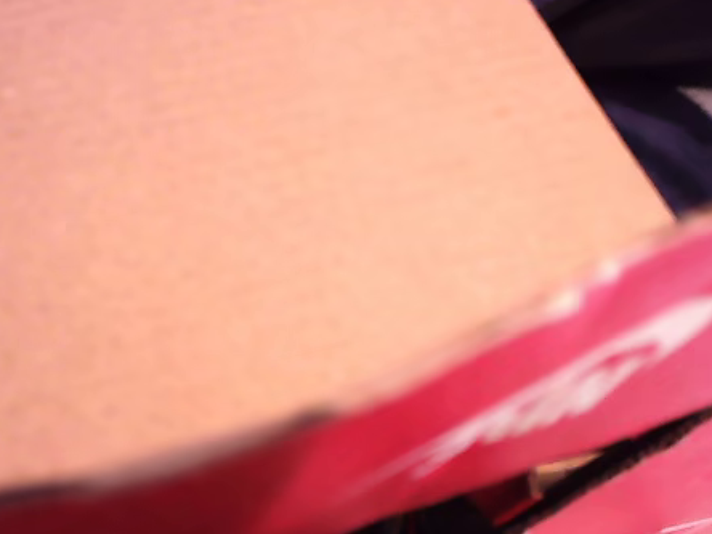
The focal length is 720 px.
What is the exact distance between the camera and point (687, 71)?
0.552 feet

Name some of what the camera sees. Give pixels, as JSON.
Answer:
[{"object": "lid", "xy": [183, 217]}]

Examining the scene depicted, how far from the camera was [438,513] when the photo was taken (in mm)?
103

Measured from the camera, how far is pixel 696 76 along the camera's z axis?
0.17m

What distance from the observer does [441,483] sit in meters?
0.09

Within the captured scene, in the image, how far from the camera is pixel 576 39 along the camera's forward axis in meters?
0.18

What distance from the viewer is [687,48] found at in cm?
16.7

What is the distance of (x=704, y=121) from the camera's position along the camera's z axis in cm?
17.7

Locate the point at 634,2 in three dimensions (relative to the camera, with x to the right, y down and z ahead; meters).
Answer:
(0.067, -0.063, 0.178)

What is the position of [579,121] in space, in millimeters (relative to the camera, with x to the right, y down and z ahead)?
(27, -17, 87)

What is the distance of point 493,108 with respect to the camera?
0.288 ft
